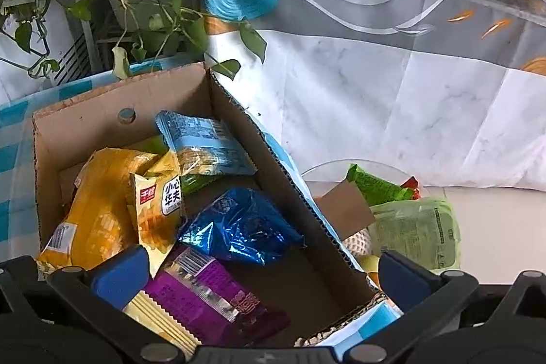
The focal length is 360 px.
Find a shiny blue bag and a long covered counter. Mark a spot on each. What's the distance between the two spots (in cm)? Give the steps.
Shiny blue bag: pixel (242, 226), depth ≈ 23.3 cm
Long covered counter: pixel (446, 26), depth ≈ 45.5 cm
Offset across the image ≈ 36.3 cm
Depth offset = 45.5 − 23.3 = 22.2 cm
Total distance = √(offset across the image² + depth offset²) = √(36.3² + 22.2²) = 42.6 cm
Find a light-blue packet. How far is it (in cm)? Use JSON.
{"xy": [203, 138], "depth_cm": 30.6}
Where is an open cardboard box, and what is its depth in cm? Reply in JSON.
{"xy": [81, 114], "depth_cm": 32.6}
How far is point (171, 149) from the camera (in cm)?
28.5
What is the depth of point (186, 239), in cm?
21.6
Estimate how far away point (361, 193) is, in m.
0.51
